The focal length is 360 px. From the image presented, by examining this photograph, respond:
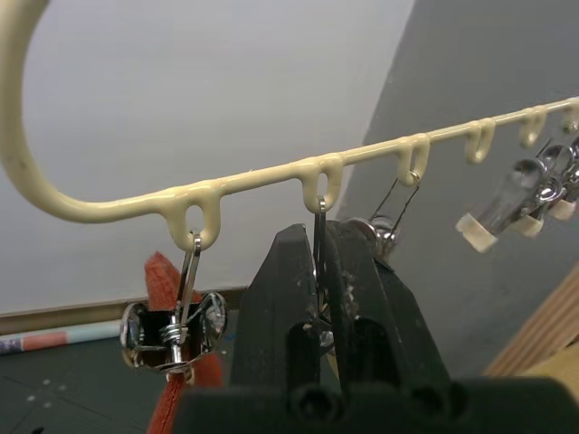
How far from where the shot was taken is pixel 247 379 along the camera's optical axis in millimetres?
60

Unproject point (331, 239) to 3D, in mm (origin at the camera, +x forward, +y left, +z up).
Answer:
(87, -11, -7)

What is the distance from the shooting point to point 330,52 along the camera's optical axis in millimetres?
785

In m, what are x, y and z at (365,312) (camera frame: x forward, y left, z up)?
(0.066, -0.014, -0.019)

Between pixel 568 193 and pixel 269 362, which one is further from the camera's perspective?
pixel 568 193

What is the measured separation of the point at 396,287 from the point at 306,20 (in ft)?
2.541

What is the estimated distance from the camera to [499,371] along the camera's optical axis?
1.453ft

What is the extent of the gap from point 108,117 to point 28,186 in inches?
27.50

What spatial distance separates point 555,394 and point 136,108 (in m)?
0.774

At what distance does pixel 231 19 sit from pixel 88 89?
0.980 ft

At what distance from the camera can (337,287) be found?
0.235ft

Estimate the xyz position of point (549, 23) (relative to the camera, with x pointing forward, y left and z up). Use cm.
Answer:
(58.5, -43.6, 31.3)

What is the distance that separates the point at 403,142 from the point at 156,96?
686 mm

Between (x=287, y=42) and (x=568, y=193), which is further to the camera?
(x=287, y=42)

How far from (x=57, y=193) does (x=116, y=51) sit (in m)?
0.670

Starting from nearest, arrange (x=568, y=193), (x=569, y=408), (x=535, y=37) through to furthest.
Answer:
(x=569, y=408)
(x=568, y=193)
(x=535, y=37)

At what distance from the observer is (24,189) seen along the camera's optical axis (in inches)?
3.32

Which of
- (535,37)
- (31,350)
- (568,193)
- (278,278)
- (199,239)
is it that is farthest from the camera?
(31,350)

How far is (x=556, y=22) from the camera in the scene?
1.893 feet

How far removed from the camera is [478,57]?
0.685m

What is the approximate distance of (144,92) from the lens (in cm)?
69.3

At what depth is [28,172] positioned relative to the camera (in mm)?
85
